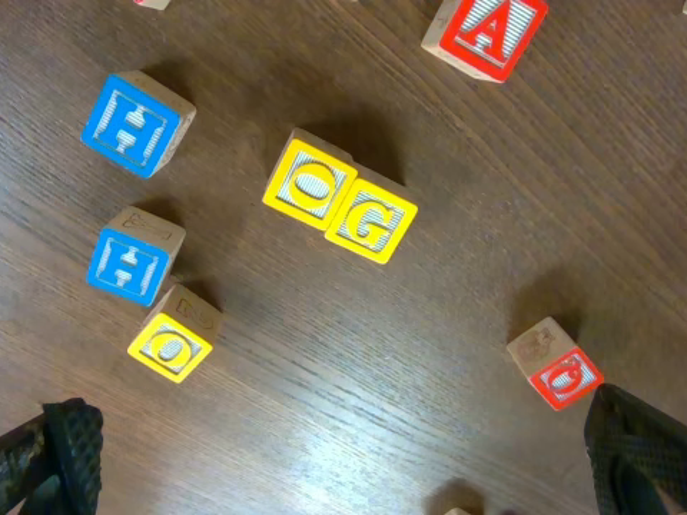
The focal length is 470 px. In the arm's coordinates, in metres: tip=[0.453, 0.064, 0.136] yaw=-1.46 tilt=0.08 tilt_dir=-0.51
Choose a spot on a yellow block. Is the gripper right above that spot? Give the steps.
Yellow block: at (375, 216)
Spot straight below the gripper: (316, 234)
Gap right in the image ≈ 0.025 m
Gap up in the image ≈ 0.008 m
Image right, in the arm's axes = (cos(yaw), sin(yaw)) = (cos(-1.46), sin(-1.46)) = (0.111, -0.994)
Image up, in the arm's axes = (-sin(yaw), cos(yaw)) = (0.994, 0.111)
Move = gap right × image right + gap up × image up = 0.025 × (0.111, -0.994) + 0.008 × (0.994, 0.111) = (0.011, -0.024) m
Target = tip + move = (0.453, 0.064) + (0.011, -0.024) = (0.464, 0.040) m
Length of the move = √(0.011² + (-0.024)²) = 0.026 m
Lined up (within 0.02 m)? 0.026 ≥ 0.02, so no
